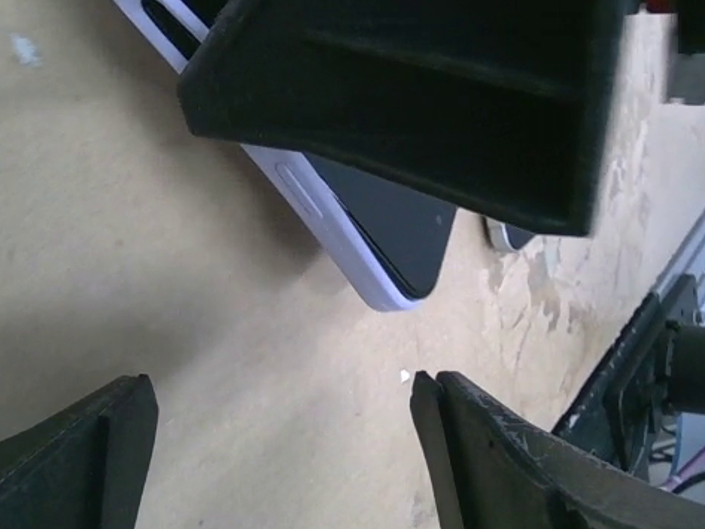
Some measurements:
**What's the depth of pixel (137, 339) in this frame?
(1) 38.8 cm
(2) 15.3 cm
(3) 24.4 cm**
(2)

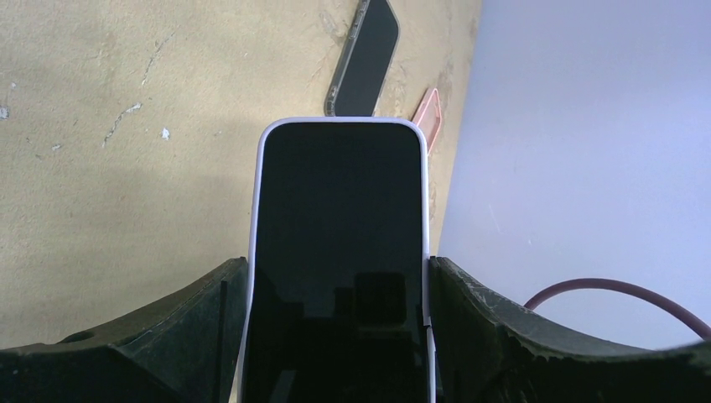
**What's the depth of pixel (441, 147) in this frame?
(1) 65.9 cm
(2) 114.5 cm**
(1)

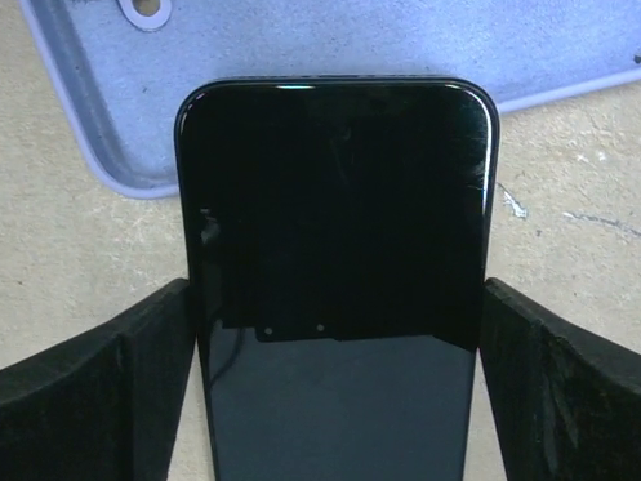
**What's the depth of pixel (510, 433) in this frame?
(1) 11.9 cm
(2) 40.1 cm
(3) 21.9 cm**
(1)

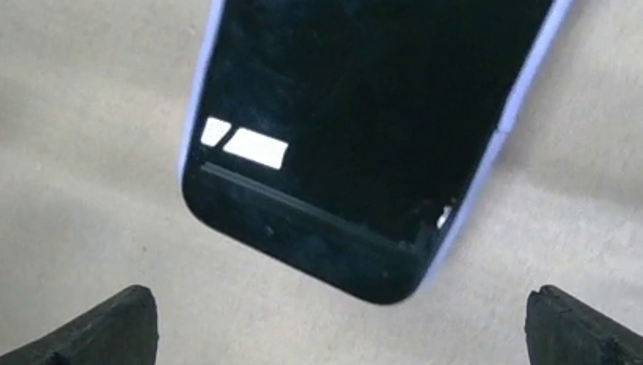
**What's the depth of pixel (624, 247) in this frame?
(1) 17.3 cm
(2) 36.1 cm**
(1)

